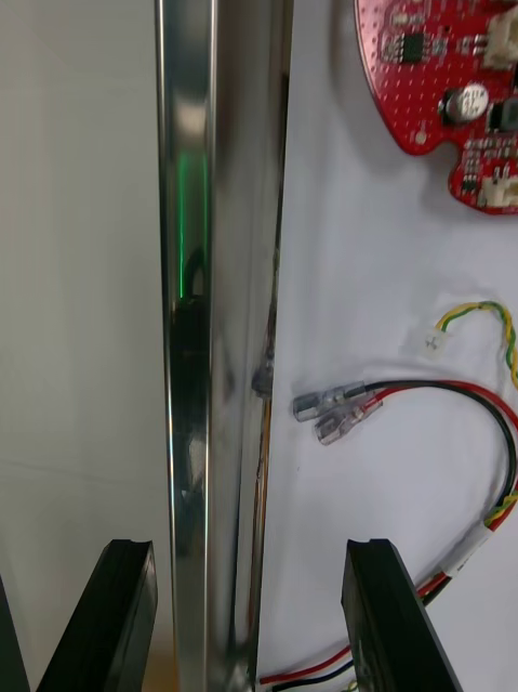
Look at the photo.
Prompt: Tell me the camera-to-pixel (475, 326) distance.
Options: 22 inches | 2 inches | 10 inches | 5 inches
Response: 5 inches

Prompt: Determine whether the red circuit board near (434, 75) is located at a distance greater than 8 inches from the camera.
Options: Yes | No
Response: No

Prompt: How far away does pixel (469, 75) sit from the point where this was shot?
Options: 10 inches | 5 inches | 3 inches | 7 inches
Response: 3 inches

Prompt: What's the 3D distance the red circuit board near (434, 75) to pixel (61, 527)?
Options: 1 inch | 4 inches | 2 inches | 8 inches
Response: 8 inches

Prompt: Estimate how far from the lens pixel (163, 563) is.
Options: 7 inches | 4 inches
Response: 7 inches

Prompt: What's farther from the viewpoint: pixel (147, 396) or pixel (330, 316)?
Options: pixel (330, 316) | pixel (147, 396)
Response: pixel (147, 396)

